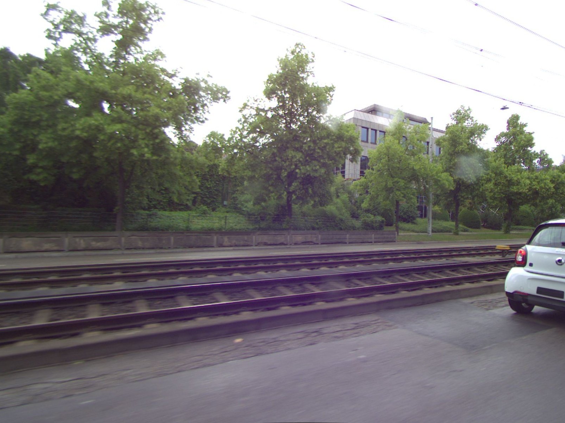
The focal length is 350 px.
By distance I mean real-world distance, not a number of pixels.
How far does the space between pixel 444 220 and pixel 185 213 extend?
93.8 feet

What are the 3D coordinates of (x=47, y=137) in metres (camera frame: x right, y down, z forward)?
(-10.20, -3.10, 15.98)

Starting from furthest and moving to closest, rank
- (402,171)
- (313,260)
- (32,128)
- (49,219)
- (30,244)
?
(402,171), (49,219), (32,128), (30,244), (313,260)

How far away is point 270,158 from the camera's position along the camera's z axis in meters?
21.4

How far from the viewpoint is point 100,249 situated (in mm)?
15854

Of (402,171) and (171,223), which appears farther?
(402,171)

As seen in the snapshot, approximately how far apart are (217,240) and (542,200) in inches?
1518

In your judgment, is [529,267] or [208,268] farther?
[208,268]

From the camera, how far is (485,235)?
2892cm

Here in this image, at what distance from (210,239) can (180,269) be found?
9893 millimetres

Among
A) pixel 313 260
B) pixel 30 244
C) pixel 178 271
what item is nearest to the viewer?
pixel 178 271

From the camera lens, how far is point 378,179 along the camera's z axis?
26.4 meters

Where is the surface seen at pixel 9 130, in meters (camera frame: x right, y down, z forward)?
(-11.90, -3.41, 16.10)

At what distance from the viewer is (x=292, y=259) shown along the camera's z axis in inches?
441

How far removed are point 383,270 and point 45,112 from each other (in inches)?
651

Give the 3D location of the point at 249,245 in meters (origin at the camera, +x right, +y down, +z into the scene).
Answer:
(-1.73, 1.75, 18.65)

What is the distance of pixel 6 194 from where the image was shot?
23580 millimetres

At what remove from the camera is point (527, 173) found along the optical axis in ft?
102

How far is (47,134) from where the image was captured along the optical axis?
15988 millimetres

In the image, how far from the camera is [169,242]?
683 inches

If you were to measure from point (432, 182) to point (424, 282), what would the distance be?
26.7 metres

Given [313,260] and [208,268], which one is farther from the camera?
[313,260]

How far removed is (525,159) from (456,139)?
37.2ft
